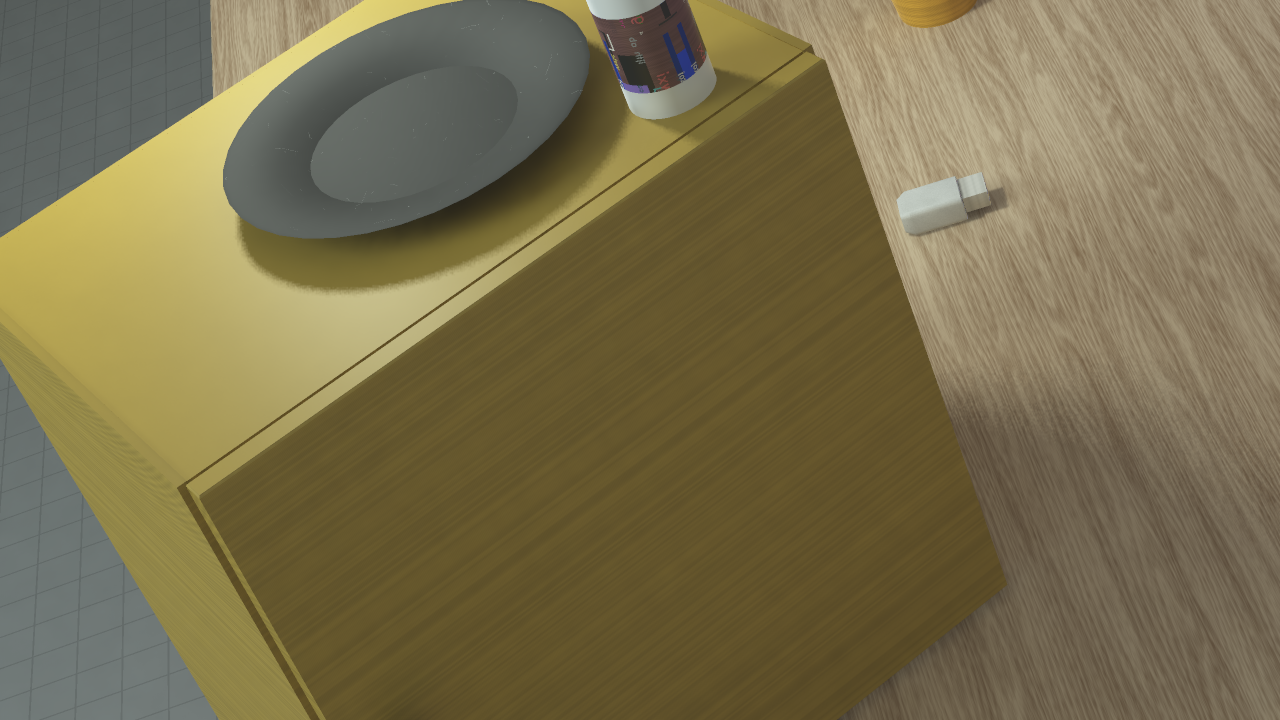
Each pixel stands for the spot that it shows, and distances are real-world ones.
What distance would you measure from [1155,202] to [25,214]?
2.110 m

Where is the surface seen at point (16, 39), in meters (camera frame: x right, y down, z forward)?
(-0.860, -0.442, 3.914)

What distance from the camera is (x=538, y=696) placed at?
135.0cm

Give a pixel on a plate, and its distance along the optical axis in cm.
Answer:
[406,118], 137.6 cm

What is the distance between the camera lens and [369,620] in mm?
1276

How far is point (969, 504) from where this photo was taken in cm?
146.7

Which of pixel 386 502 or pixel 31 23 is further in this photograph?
pixel 31 23

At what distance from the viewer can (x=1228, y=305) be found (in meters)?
1.625

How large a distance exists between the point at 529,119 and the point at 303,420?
0.650ft

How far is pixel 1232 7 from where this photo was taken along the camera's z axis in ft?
6.067

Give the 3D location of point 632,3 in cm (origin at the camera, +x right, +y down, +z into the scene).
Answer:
(-0.3, -15.9, 126.9)

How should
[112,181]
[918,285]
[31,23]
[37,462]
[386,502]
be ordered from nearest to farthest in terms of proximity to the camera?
[386,502], [112,181], [918,285], [37,462], [31,23]

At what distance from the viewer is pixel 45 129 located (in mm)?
3685

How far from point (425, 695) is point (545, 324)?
18.5cm

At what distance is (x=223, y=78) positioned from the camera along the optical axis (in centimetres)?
222.4

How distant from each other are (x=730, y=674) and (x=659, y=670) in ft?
0.150

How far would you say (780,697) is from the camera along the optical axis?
56.75 inches

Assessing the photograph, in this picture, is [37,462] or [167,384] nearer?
[167,384]
